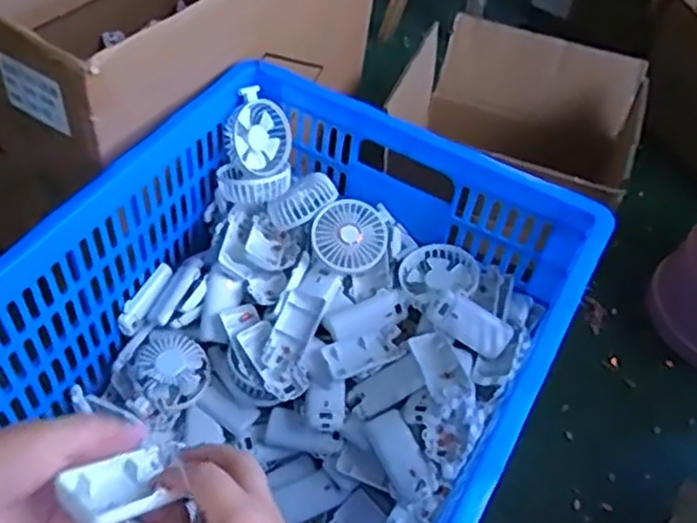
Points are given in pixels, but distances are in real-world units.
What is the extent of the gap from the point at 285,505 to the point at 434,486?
6.74 inches

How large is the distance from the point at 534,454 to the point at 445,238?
32.9 centimetres

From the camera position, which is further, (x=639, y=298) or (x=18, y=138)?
(x=639, y=298)

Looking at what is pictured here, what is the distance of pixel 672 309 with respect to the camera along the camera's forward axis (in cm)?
105.0

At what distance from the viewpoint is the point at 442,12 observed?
147.8 centimetres

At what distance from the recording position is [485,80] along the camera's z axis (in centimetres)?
119.8

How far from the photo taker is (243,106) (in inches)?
32.85

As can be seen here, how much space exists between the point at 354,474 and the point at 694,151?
2.600 ft

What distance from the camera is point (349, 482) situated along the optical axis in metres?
0.787

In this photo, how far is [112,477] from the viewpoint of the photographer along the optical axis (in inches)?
16.83

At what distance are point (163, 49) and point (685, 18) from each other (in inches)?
36.18

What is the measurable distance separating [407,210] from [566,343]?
0.364 m

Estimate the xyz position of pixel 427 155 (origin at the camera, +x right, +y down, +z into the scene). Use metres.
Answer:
(0.087, -0.116, 0.798)

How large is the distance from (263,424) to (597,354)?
518 mm

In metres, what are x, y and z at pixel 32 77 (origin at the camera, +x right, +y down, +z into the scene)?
(-0.326, -0.190, 0.729)

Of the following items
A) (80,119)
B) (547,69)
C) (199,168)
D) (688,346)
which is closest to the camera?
(80,119)

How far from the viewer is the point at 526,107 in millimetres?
1189

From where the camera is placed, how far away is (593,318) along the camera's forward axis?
1.090 m

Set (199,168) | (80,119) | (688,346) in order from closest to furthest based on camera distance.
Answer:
1. (80,119)
2. (199,168)
3. (688,346)

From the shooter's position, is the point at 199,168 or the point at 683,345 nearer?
the point at 199,168

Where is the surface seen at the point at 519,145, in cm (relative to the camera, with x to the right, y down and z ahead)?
(28.3, -19.2, 121.2)

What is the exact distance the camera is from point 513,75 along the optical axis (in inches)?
46.47

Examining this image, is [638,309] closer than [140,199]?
No
